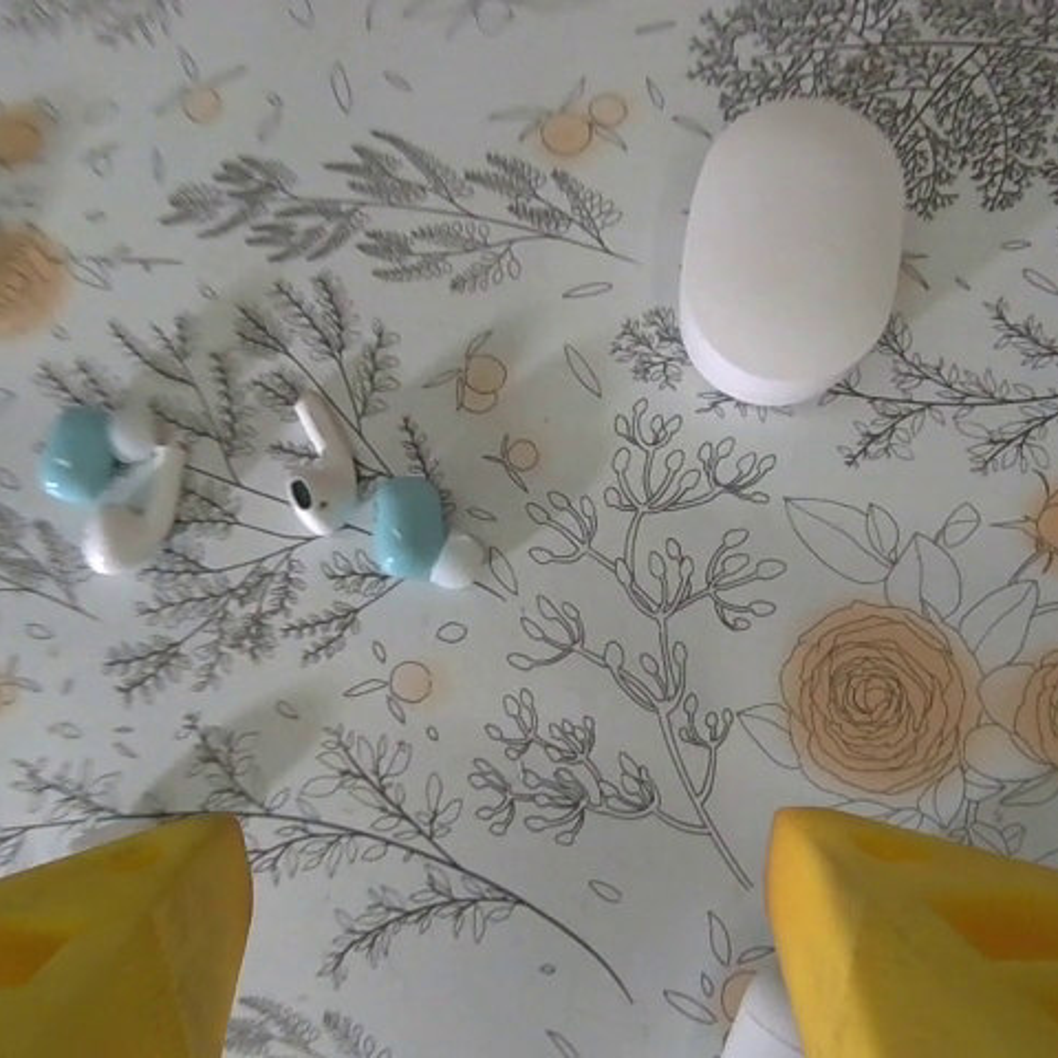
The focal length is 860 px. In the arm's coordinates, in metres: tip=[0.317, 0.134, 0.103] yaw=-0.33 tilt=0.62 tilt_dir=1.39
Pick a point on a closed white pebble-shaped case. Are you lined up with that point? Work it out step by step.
Closed white pebble-shaped case: at (790, 247)
Spot straight below the gripper: (548, 772)
Error right in the picture: about 0.049 m
Error up in the picture: about 0.099 m
Picture right, in the arm's axes = (cos(yaw), sin(yaw)) = (cos(-0.33), sin(-0.33)) = (0.946, -0.324)
Picture up, in the arm's axes = (-sin(yaw), cos(yaw)) = (0.324, 0.946)
Move = error right * picture right + error up * picture up = 0.049 * (0.946, -0.324) + 0.099 * (0.324, 0.946) = (0.078, 0.078) m
Goal = tip + move = (0.317, 0.134) + (0.078, 0.078) = (0.395, 0.212) m
Length of the move = sqrt(0.078^2 + 0.078^2) = 0.110 m
Lined up (within 0.02 m)? 0.110 >= 0.02, so no
